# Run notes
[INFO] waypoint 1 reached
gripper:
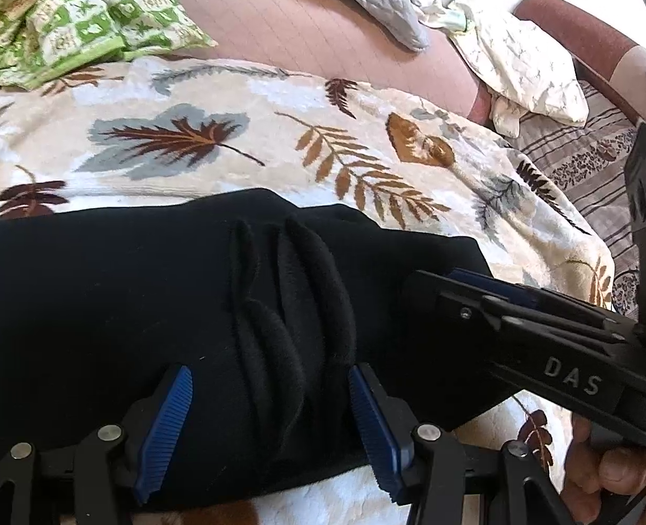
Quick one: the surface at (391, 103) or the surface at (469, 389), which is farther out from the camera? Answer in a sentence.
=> The surface at (391, 103) is the farther one.
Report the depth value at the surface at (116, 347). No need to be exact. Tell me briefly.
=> 100 mm or so.
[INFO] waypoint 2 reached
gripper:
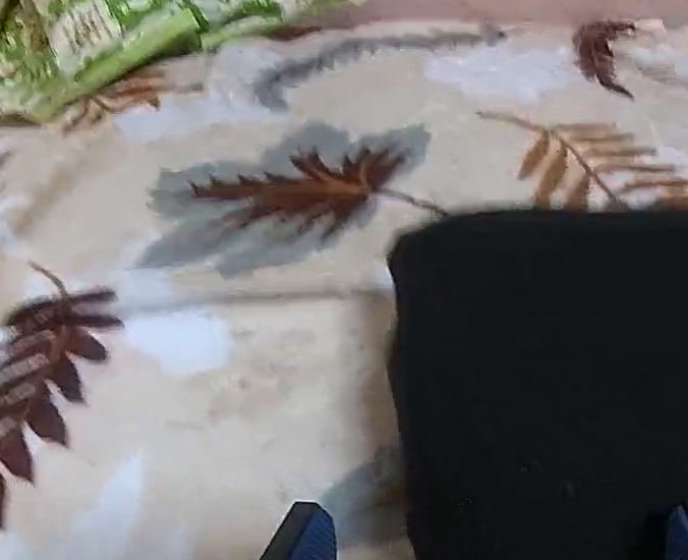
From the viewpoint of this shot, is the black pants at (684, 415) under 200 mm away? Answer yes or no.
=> yes
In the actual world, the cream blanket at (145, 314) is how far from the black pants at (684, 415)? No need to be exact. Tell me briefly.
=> 199 mm
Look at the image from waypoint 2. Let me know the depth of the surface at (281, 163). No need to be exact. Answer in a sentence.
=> The surface at (281, 163) sits about 331 mm away.
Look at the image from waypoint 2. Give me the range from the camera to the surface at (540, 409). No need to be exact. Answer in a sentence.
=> I'd say 142 mm.
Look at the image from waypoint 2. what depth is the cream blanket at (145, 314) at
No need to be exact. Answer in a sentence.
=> It's 246 mm away.
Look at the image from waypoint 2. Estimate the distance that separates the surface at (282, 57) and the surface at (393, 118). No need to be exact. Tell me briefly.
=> Straight line: 125 mm.
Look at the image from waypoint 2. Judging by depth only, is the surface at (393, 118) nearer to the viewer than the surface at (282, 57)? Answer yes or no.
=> yes
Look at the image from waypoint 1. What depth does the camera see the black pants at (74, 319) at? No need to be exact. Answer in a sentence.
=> It's roughly 98 mm from the lens.
